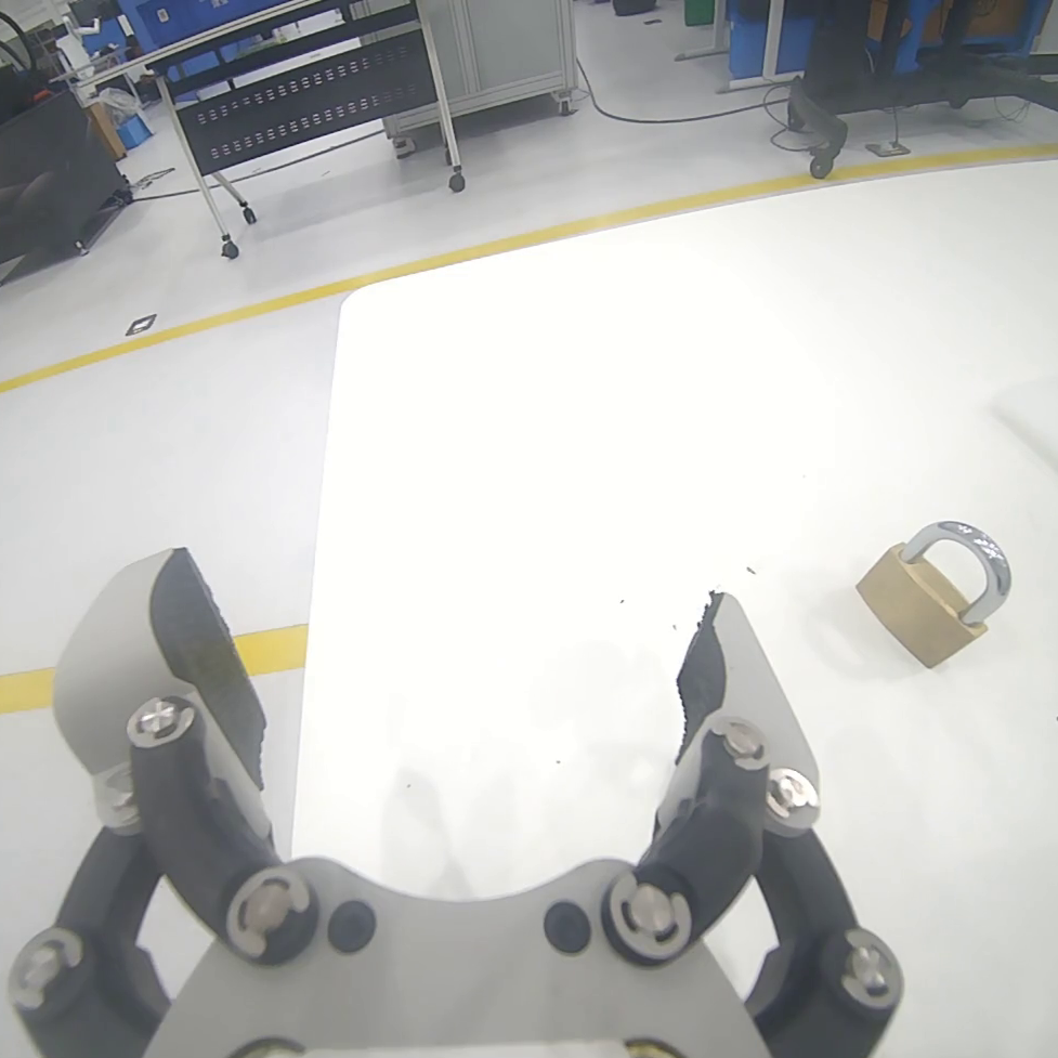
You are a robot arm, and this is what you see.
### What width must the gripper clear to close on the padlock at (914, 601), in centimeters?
around 4.2 cm

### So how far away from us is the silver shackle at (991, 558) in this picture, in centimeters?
around 16.3 cm

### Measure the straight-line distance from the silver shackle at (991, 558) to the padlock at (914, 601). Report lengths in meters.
around 0.039 m

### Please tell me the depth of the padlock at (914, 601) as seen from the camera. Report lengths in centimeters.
around 19.8 cm

